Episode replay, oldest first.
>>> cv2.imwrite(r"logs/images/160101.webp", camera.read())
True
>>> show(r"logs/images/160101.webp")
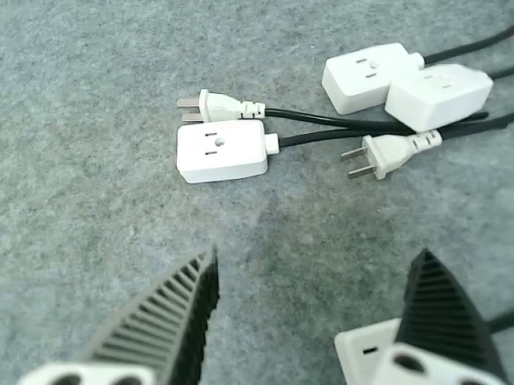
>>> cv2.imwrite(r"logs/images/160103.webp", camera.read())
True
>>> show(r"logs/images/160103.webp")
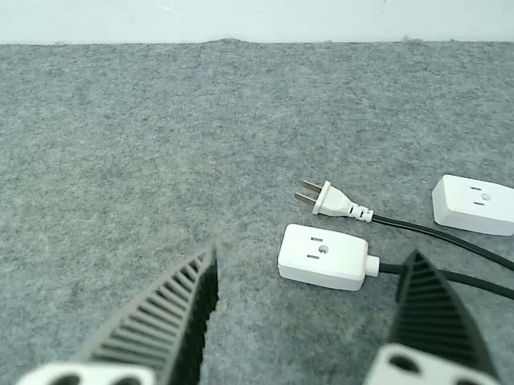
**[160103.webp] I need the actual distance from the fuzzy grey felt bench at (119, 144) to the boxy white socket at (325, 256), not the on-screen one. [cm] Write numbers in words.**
twenty centimetres

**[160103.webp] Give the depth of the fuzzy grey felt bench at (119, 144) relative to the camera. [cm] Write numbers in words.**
thirty-one centimetres

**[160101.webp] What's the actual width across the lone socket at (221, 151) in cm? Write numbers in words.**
three centimetres

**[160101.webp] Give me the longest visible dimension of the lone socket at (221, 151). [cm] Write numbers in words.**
six centimetres

